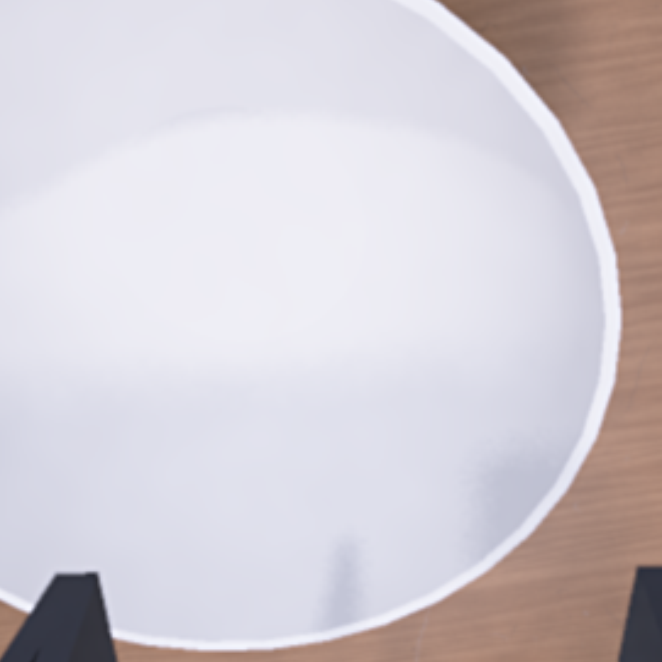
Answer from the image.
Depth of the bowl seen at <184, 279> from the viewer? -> About 24.8 centimetres from the camera.
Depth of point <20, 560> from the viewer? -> About 23.2 centimetres from the camera.
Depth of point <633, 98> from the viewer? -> About 21.8 centimetres from the camera.
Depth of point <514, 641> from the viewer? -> About 32.9 centimetres from the camera.
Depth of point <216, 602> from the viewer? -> About 24.1 centimetres from the camera.
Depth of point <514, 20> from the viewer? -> About 20.9 centimetres from the camera.
